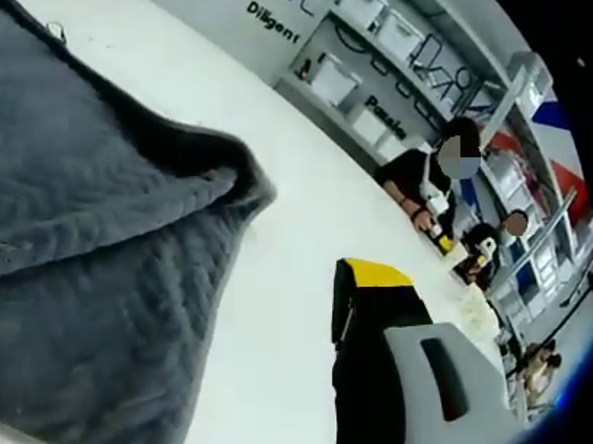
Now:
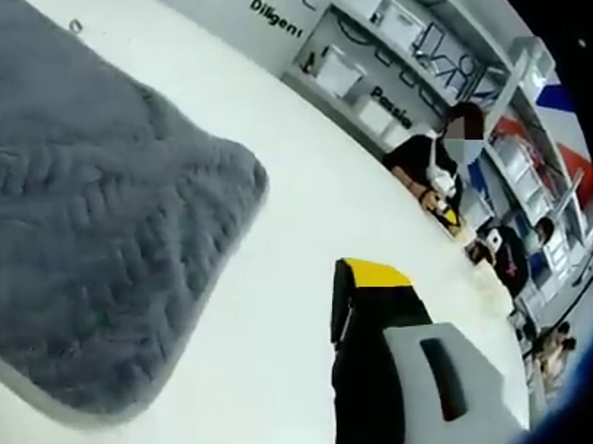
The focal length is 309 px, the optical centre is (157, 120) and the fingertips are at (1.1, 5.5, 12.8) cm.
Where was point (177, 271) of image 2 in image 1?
[182, 319]
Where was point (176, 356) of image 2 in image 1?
[192, 404]
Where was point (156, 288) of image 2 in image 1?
[167, 340]
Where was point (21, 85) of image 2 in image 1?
[5, 105]
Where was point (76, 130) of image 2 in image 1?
[62, 159]
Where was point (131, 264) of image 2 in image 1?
[139, 317]
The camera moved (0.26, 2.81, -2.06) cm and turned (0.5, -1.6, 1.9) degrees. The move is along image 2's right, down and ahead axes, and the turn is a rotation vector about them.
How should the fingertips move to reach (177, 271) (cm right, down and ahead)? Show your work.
In image 1: (182, 319)
Lens distortion: too large to triangulate
Estimated depth ≈ 19.2 cm
Right of the camera ≈ 1.3 cm
Down from the camera ≈ 10.3 cm
Offset = (right, down, depth) − fingertips = (1.3, 10.3, 19.2) − (1.1, 5.5, 12.8) = (0.2, 4.8, 6.4) cm
Between the fingers? no
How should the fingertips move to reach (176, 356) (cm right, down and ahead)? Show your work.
In image 1: (192, 404)
Lens distortion: too large to triangulate
Estimated depth ≈ 14.0 cm
Right of the camera ≈ 1.1 cm
Down from the camera ≈ 13.6 cm
Offset = (right, down, depth) − fingertips = (1.1, 13.6, 14.0) − (1.1, 5.5, 12.8) = (0.0, 8.1, 1.2) cm
Between the fingers? no
